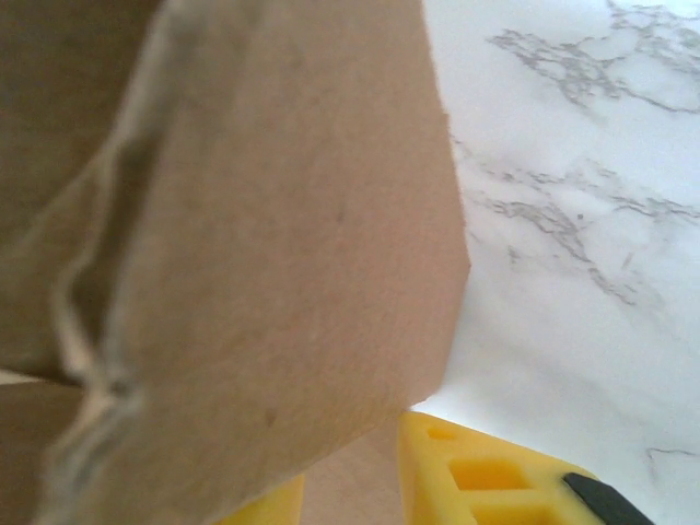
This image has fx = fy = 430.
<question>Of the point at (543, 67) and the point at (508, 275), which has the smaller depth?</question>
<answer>The point at (508, 275).</answer>
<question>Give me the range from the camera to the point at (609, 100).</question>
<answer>About 188 mm.</answer>
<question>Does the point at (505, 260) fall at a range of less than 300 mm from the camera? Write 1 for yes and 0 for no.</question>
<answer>1</answer>
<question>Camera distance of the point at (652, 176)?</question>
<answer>About 173 mm.</answer>
